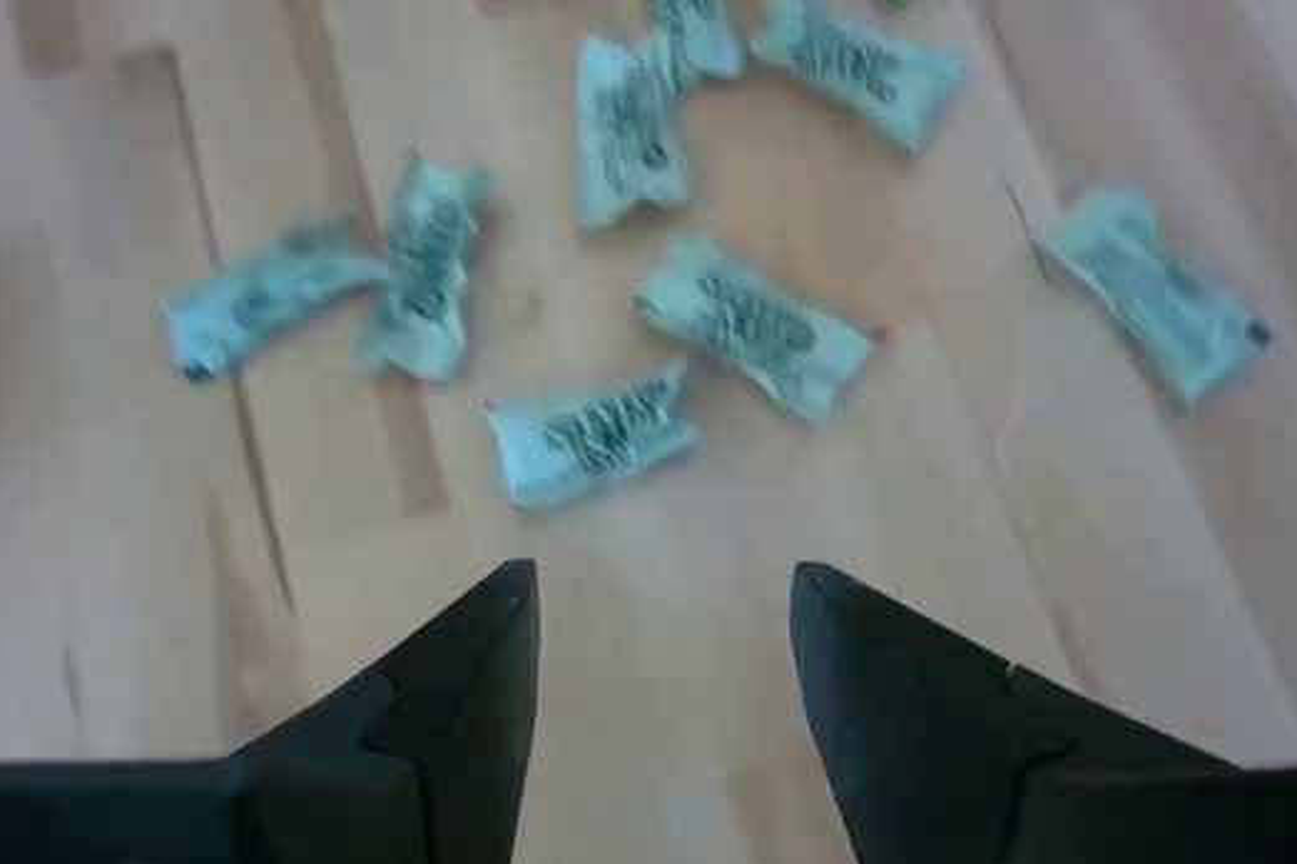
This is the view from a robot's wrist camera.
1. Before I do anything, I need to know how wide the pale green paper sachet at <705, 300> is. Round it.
about 2 centimeters
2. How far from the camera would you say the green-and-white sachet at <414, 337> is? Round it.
about 20 centimeters
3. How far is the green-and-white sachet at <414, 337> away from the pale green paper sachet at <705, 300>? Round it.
about 7 centimeters
